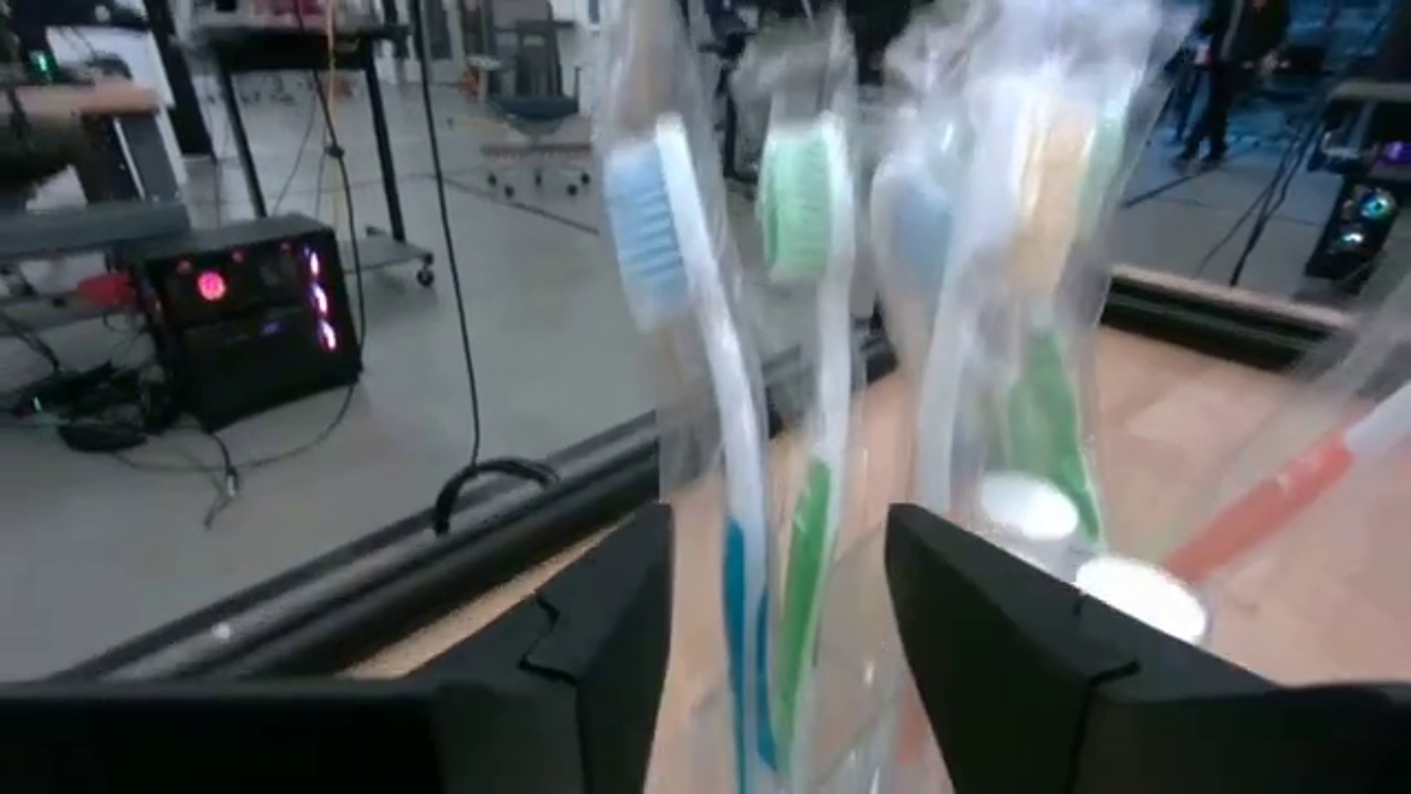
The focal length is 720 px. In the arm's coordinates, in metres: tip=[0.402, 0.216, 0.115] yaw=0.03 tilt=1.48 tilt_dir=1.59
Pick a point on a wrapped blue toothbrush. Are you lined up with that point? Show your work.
Wrapped blue toothbrush: at (739, 552)
Where the gripper would land if it went straight down: (769, 607)
Error right in the picture ≈ -0.006 m
Error up in the picture ≈ 0.003 m
Picture right, in the arm's axes = (cos(yaw), sin(yaw)) = (cos(0.03), sin(0.03)) = (1.000, 0.030)
Picture up, in the arm's axes = (-sin(yaw), cos(yaw)) = (-0.030, 1.000)
Move = error right × picture right + error up × picture up = -0.006 × (1.000, 0.030) + 0.003 × (-0.030, 1.000) = (-0.006, 0.003) m
Goal = tip + move = (0.402, 0.216) + (-0.006, 0.003) = (0.396, 0.219) m
Length of the move = √((-0.006)² + 0.003²) = 0.007 m
Lined up (within 0.02 m)? 0.007 < 0.02, so yes
